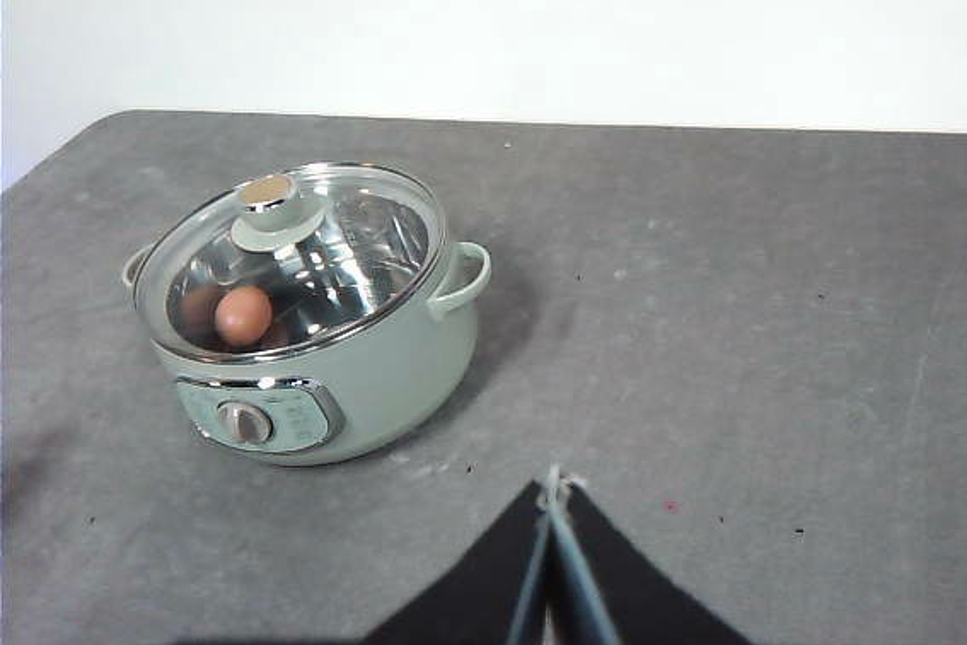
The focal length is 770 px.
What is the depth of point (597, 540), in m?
0.107
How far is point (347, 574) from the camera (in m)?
0.545
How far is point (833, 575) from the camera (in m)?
0.501
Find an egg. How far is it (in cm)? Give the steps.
Location: (241, 314)
Edges: (221, 339), (265, 294)
Size in pixels = sqrt((265 - 221)^2 + (339 - 294)^2) = 63 px
Real size ≈ 5.0 cm
Distance = focal length * real size / size in pixels = 770 * 5.0 / 63 = 61.1 cm
